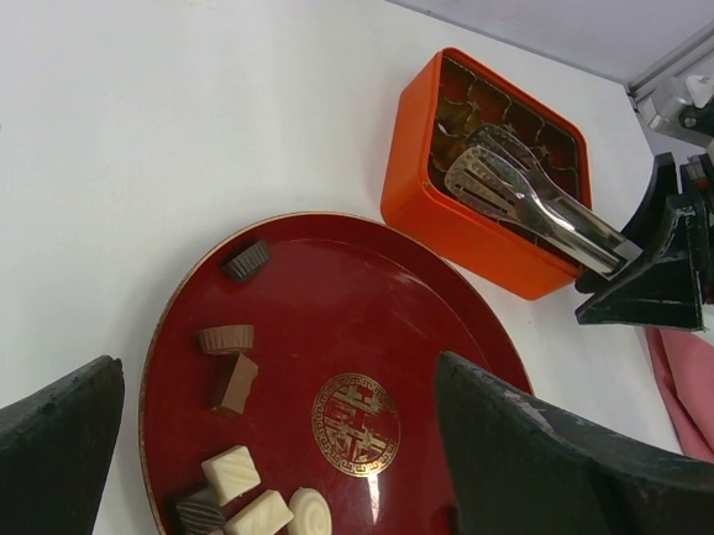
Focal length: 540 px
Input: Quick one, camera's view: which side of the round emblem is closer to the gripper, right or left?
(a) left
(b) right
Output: a
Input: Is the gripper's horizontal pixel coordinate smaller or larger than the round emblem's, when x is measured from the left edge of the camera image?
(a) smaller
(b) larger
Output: a
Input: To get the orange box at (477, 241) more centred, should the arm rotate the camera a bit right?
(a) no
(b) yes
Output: b
